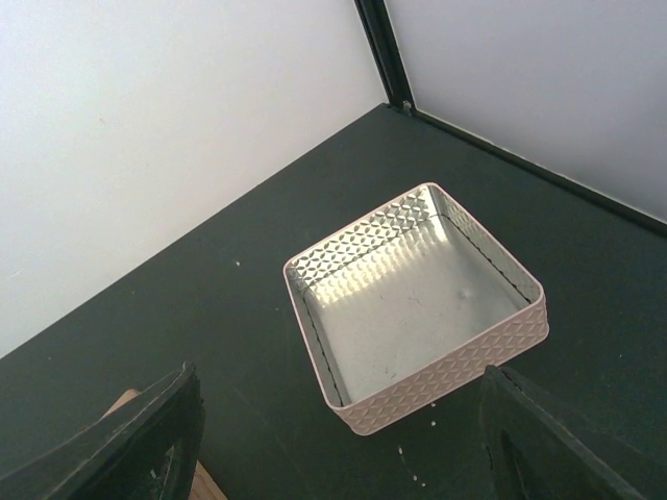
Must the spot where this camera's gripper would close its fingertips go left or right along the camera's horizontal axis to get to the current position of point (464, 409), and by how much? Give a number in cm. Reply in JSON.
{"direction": "right", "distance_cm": 9.5}

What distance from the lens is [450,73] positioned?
1.728 feet

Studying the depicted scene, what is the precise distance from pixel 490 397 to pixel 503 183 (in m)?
0.38

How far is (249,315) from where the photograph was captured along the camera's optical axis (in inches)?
17.68

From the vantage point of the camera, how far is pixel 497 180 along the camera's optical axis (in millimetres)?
435

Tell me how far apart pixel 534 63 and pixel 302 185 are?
0.32m

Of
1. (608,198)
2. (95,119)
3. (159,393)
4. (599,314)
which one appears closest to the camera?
(159,393)

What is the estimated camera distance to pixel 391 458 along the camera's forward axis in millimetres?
290

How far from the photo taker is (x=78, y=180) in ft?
1.83

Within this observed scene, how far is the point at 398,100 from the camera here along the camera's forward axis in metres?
0.67

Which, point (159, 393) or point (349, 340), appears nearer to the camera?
point (159, 393)

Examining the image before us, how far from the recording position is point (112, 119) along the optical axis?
1.764 feet

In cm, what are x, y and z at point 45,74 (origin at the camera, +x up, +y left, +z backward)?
(21.3, 34.1, -48.5)

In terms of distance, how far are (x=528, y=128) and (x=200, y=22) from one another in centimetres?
42.6

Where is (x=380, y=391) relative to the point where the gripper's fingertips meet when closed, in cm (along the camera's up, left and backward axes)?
(-6.1, -3.2, -18.0)

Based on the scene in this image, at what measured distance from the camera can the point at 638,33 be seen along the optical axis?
0.959 ft

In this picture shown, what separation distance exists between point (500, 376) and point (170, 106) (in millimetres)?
583

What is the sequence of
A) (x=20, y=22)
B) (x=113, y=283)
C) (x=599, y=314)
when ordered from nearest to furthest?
(x=599, y=314)
(x=20, y=22)
(x=113, y=283)

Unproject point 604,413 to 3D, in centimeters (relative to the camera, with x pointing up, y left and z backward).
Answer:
(-10.3, -17.5, -25.6)

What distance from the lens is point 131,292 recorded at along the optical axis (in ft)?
1.91

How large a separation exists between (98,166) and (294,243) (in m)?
0.30

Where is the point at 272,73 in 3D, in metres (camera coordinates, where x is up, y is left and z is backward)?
(0.259, 0.083, -0.592)

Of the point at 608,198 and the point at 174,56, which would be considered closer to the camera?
the point at 608,198

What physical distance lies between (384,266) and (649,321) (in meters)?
0.21

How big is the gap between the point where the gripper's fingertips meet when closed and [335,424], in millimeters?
252

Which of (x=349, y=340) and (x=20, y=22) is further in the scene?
(x=20, y=22)

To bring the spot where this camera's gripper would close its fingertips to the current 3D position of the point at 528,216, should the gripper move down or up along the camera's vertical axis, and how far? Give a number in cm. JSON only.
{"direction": "up", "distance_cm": 6.7}
